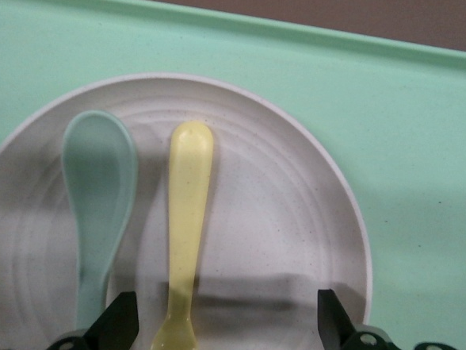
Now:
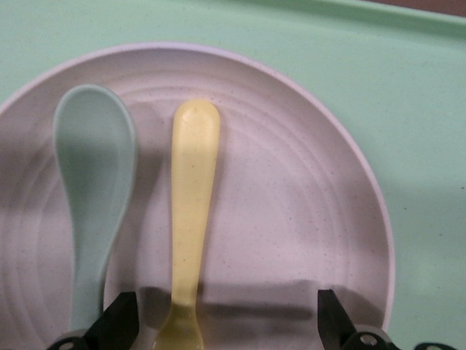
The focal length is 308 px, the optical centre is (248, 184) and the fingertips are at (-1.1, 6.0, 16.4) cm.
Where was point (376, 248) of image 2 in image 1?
[355, 255]
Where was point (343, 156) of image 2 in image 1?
[325, 175]
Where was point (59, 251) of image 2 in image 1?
[66, 256]
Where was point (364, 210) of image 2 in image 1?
[345, 224]
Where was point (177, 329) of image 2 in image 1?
[173, 331]
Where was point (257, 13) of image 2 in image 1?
[248, 42]
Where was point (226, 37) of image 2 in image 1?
[220, 64]
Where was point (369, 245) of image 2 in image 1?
[349, 253]
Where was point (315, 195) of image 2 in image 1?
[301, 209]
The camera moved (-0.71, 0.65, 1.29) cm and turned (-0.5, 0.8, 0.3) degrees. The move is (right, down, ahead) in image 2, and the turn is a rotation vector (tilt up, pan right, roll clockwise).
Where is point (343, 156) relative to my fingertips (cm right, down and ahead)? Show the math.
Match in image 1: (325, 175)
Lens distortion: small
Without the rotation = (325, 175) rotated by (0.5, -0.8, -0.3) degrees = (320, 172)
Disparity in x = 320 - 343 = -23 px
Pixels from centre = 320 - 248 = 72 px
Depth = (focal length * move right - pixels from centre * move ahead) / disparity = (308 * (-0.71) - 72 * 1.29) / (-23) = (-218.68 - 92.88) / (-23) = -311.56 / (-23) = 13.5 cm
Right of the camera = (x - centre x) * depth / focal length = (343 - 248) * 13.5 / 308 = 4.2 cm
Down from the camera = (y - centre y) * depth / focal length = (156 - 184) * 13.5 / 308 = -1.2 cm
Offset = (right, down, depth) - fingertips = (4.2, -1.2, 13.5) - (-1.1, 6.0, 16.4) = (5.3, -7.2, -2.9) cm
Would the fingertips close on that exact spot? no
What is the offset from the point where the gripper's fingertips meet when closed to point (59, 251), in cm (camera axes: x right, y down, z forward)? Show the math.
Match in image 1: (66, 256)
Lens distortion: small
Without the rotation = (66, 256) rotated by (0.5, -0.8, -0.3) degrees = (61, 255)
Disparity in y = 255 - 251 = 4 px, too small to triangulate
Estimated depth: about 14.5 cm
Right of the camera = (x - centre x) * depth / focal length = (59 - 248) * 14.5 / 308 = -8.9 cm
Down from the camera = (y - centre y) * depth / focal length = (251 - 184) * 14.5 / 308 = 3.2 cm
Offset = (right, down, depth) - fingertips = (-8.9, 3.2, 14.5) - (-1.1, 6.0, 16.4) = (-7.8, -2.8, -1.9) cm
Would the fingertips close on that exact spot? no
